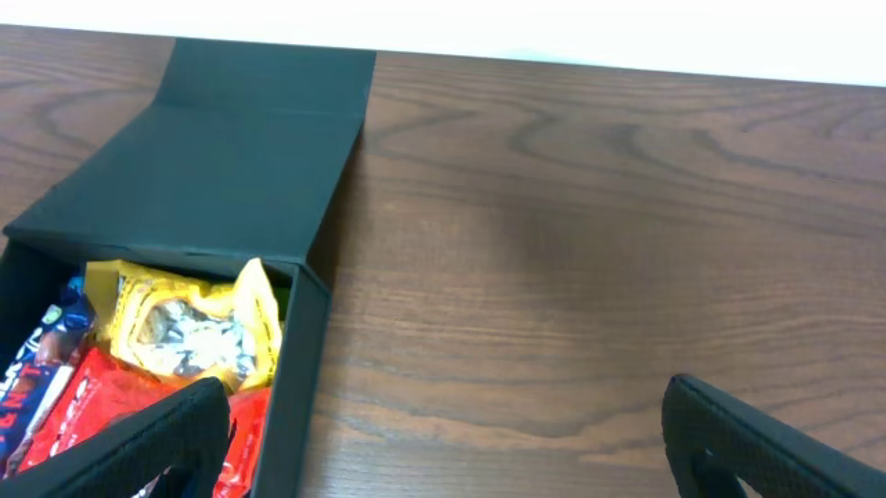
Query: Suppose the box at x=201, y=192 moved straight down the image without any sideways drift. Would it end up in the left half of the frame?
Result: Yes
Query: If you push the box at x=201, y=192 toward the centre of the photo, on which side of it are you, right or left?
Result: Left
